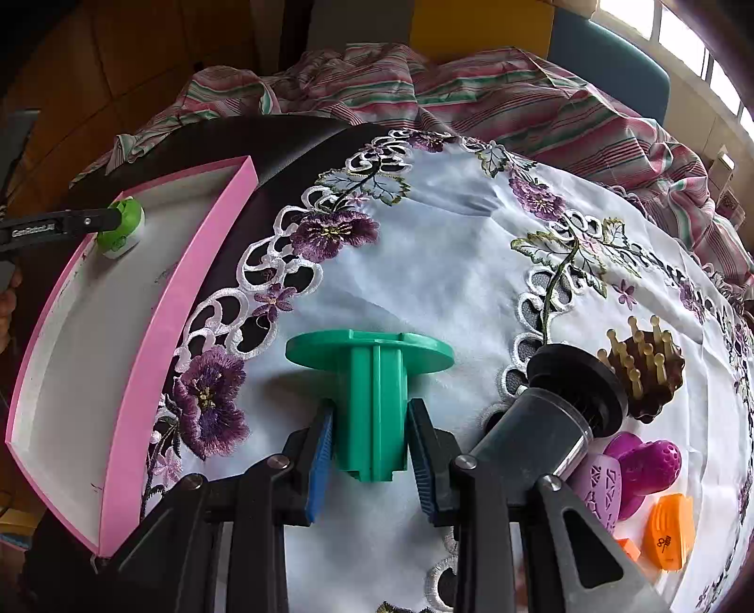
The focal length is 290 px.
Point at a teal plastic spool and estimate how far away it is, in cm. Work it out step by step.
Pixel: (372, 376)
Edge pixels: (362, 482), (371, 331)
Apparent size = √((371 − 362)² + (482 − 331)²) = 151 px
Actual size ≈ 5.6 cm
Distance = focal length × actual size ÷ apparent size = 290 × 5.6 ÷ 151 = 10.8 cm
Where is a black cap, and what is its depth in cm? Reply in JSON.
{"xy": [606, 394], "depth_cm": 8.6}
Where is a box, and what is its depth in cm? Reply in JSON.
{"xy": [188, 302], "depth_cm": 15.3}
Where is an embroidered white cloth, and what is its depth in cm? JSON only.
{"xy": [447, 263], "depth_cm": 18.1}
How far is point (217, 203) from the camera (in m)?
0.168
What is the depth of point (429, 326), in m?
0.159
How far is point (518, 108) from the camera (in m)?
0.337
